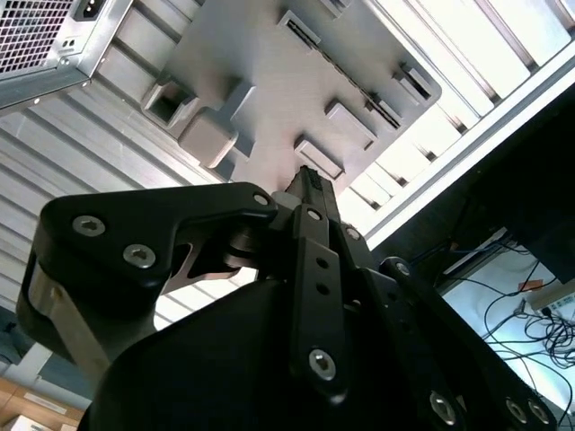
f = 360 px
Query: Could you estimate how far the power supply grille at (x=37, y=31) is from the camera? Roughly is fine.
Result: I'd estimate 0.24 m.
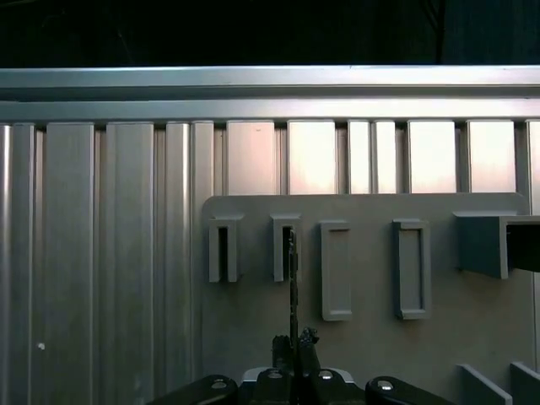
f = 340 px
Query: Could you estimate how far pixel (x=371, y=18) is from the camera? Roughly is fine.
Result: I'd estimate 1.05 m.
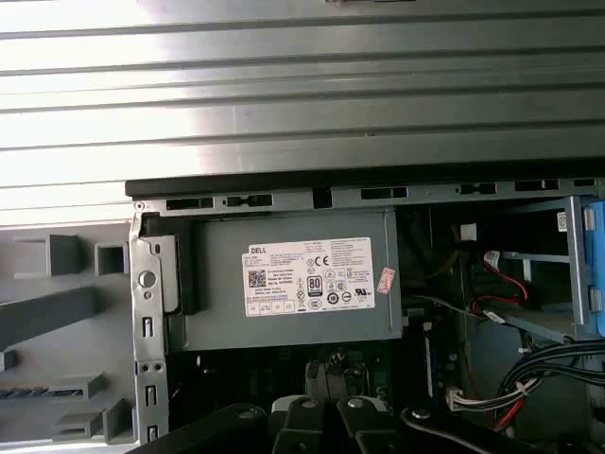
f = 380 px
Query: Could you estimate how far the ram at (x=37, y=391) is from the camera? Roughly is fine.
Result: I'd estimate 0.36 m.
